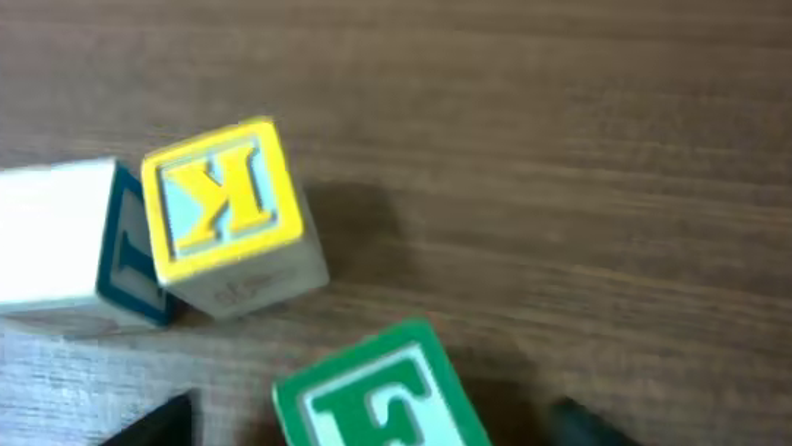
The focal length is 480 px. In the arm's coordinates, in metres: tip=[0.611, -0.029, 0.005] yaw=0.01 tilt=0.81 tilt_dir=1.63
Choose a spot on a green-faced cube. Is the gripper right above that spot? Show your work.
Green-faced cube: pixel (389, 443)
Going straight down, the gripper lands at: (372, 420)
Error right in the picture ~ 0.004 m
Error up in the picture ~ -0.004 m
Picture right, in the arm's axes = (cos(yaw), sin(yaw)) = (cos(0.01), sin(0.01)) = (1.000, 0.010)
Picture up, in the arm's axes = (-sin(yaw), cos(yaw)) = (-0.010, 1.000)
Move = error right * picture right + error up * picture up = 0.004 * (1.000, 0.010) + (-0.004) * (-0.010, 1.000) = (0.004, -0.004) m
Goal = tip + move = (0.611, -0.029) + (0.004, -0.004) = (0.615, -0.033) m
Length of the move = sqrt(0.004**2 + (-0.004)**2) = 0.006 m
Lined up (within 0.02 m)? 0.006 < 0.02, so yes
